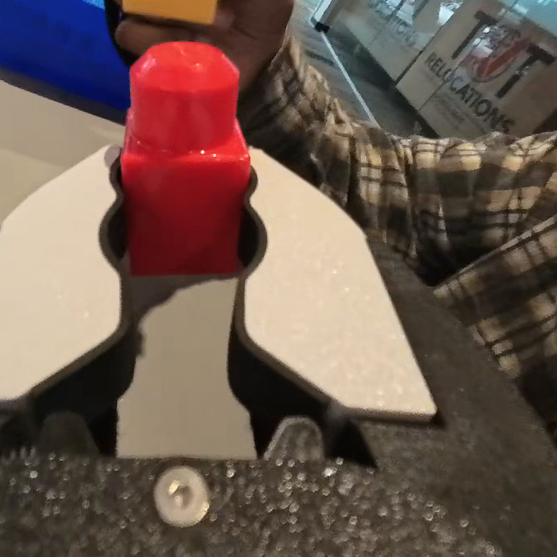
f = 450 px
Which is farther out, the spot at pixel 336,125 or the spot at pixel 134,24?

The spot at pixel 336,125 is more distant.

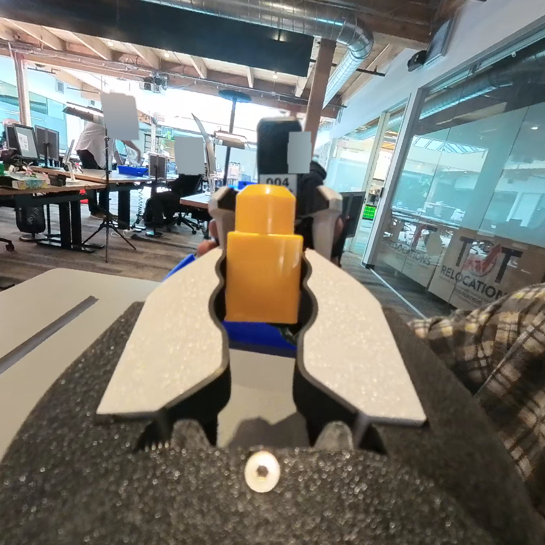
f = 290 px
Which is farther out, the spot at pixel 12,8 or the plaid sleeve near 516,357?

The spot at pixel 12,8 is more distant.

